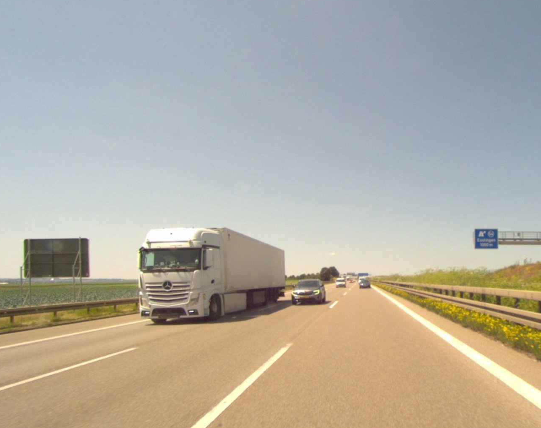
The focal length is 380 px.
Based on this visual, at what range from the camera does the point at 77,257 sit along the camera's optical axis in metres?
22.2

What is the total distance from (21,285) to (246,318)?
12058 mm

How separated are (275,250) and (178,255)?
423 inches

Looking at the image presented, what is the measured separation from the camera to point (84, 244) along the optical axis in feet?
73.4

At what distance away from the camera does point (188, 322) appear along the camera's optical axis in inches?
670

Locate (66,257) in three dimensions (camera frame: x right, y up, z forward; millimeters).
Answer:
(-9995, -2457, 22541)

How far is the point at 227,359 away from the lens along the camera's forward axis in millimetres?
8368

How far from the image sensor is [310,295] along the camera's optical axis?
23.3 metres

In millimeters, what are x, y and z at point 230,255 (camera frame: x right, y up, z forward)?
(-1690, -1942, 18522)

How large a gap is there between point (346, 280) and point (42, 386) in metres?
67.3

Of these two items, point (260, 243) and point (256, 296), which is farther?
point (260, 243)

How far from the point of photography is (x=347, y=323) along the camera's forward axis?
13355mm

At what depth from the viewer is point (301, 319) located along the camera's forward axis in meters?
15.6

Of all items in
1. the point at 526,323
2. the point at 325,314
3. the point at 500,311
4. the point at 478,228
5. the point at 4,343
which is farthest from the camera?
the point at 478,228

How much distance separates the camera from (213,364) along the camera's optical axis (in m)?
7.91

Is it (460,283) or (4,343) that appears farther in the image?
(460,283)

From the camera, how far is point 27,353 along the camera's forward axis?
11020mm

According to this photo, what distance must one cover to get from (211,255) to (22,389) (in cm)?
921

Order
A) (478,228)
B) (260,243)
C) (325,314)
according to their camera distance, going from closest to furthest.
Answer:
(325,314), (260,243), (478,228)

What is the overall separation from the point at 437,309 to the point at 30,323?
16.6 m

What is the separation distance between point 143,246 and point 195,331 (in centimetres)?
435

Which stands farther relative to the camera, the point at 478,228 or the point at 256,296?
the point at 478,228

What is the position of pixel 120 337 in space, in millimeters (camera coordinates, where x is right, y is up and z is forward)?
(-4596, -4000, 13165)
